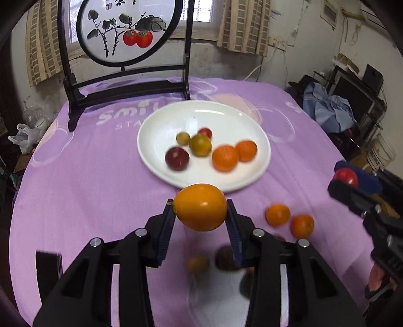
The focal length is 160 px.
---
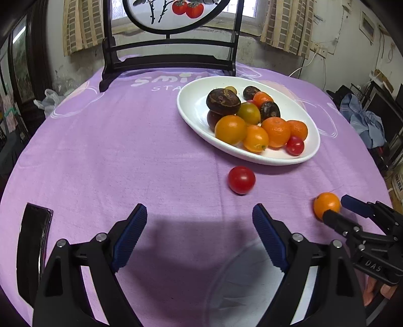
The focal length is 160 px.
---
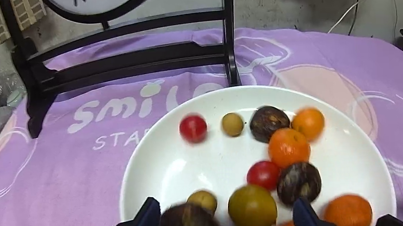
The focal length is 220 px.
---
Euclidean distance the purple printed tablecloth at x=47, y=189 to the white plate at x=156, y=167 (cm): 15.6
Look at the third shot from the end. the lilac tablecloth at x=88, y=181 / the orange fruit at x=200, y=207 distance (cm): 24.1
